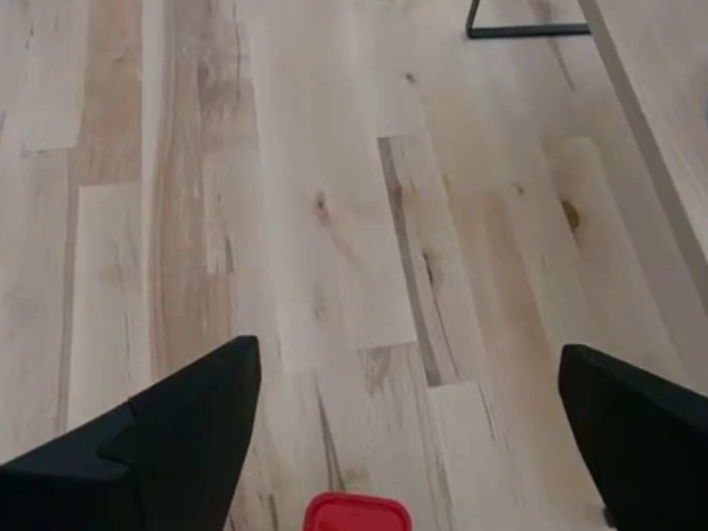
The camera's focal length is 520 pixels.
Of the point at (235, 201) and the red lid at (354, 525), which has the smaller depth?
[1] the red lid at (354, 525) [2] the point at (235, 201)

[1]

Which of the point at (635, 527) and the point at (329, 179) is at the front, depth-wise?
[1] the point at (635, 527) [2] the point at (329, 179)

[1]

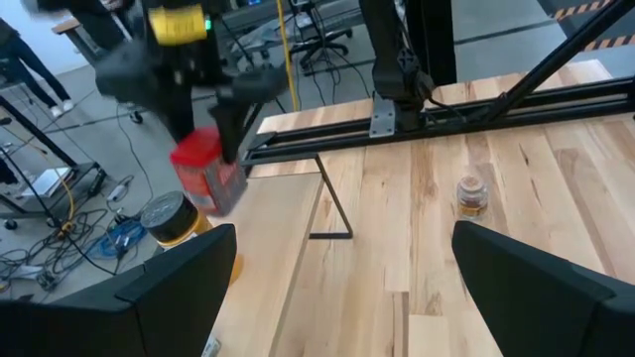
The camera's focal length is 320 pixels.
Of the small grey-lidded jar at (471, 194) and the point at (182, 225), which has the smaller depth?
[1] the small grey-lidded jar at (471, 194) [2] the point at (182, 225)

[2]

Which of the point at (92, 159) and the point at (519, 92) is at the front, depth-wise?
[1] the point at (92, 159) [2] the point at (519, 92)

[2]

